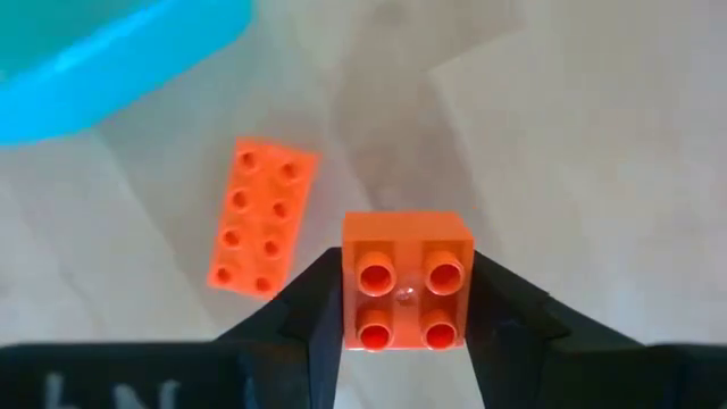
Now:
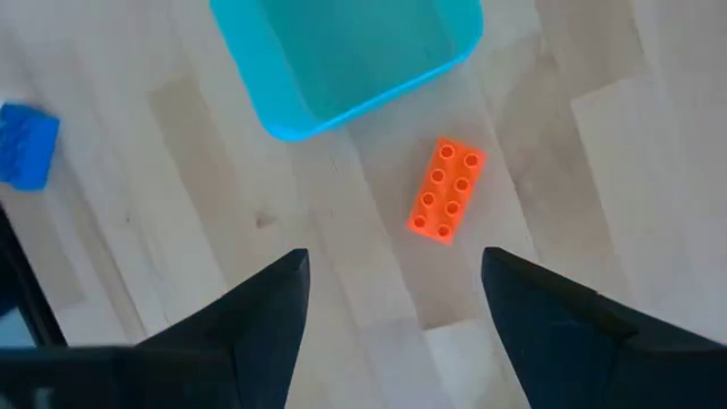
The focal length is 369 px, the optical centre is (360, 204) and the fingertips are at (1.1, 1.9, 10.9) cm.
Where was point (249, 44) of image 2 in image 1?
out of view
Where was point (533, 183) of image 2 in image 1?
[396, 189]
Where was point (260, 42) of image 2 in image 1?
out of view
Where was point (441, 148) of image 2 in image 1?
[240, 155]
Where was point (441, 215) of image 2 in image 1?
[255, 260]
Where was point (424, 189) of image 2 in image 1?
[224, 222]
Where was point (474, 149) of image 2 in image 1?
[294, 151]
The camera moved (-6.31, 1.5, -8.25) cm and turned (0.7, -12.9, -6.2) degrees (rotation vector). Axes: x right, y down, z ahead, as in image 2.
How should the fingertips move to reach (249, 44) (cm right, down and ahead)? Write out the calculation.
In image 1: out of view, so can't triangulate
Depth by eye ≈ 22.7 cm
Right of the camera = (x − centre x) × depth / focal length = (249 − 360) × 22.7 / 369 = -6.8 cm
Down from the camera = (y − centre y) × depth / focal length = (44 − 204) × 22.7 / 369 = -9.8 cm
Offset = (right, down, depth) − fingertips = (-6.8, -9.8, 22.7) − (1.1, 1.9, 10.9) = (-7.9, -11.7, 11.8) cm
Between the fingers? no
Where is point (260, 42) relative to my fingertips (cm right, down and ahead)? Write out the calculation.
In image 1: out of view, so can't triangulate
Depth by eye ≈ 24.7 cm
Right of the camera ≈ -6.7 cm
Down from the camera ≈ -11.0 cm
Offset = (right, down, depth) − fingertips = (-6.7, -11.0, 24.7) − (1.1, 1.9, 10.9) = (-7.8, -12.9, 13.8) cm
Between the fingers? no
